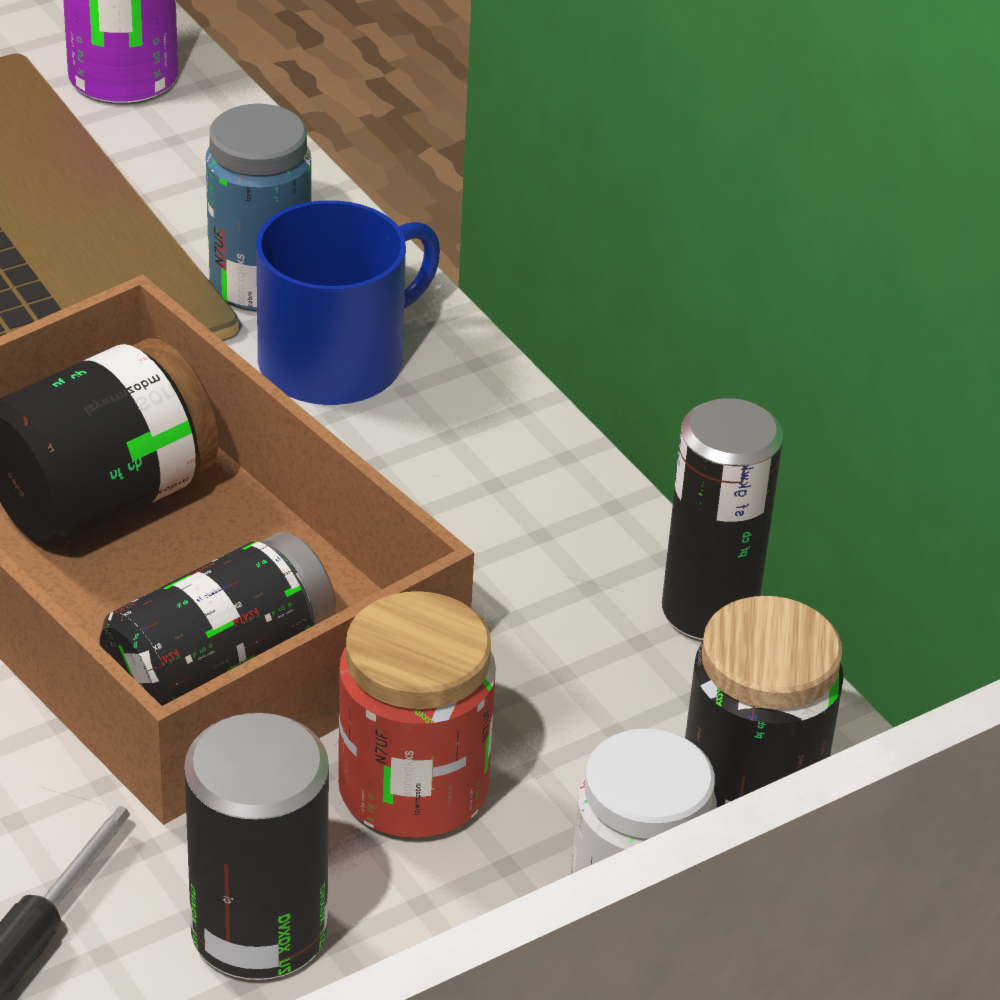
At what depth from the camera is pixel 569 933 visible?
109.1cm

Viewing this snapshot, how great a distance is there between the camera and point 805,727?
1403mm

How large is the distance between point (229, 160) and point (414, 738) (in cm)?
45.2

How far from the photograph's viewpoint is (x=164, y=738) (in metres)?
1.412

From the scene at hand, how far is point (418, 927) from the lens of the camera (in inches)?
55.44

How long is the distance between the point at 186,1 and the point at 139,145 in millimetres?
1556

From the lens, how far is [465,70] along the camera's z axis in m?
3.322

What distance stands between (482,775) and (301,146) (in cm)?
44.9

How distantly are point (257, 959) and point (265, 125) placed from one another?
0.564 m

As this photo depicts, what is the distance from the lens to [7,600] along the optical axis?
1491 mm

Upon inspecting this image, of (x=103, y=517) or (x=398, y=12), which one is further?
(x=398, y=12)

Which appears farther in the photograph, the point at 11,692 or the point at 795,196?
the point at 795,196

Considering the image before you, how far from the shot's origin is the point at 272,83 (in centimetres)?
328.3

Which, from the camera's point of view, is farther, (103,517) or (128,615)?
(103,517)

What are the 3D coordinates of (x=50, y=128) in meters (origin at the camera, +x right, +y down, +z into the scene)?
(-0.294, -0.243, 1.886)

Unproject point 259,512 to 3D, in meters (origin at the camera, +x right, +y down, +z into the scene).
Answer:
(-0.136, 0.007, 1.626)

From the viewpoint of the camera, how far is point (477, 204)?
2514 mm

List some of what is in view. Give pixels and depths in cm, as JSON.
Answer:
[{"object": "jar", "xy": [219, 616], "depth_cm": 147.9}]
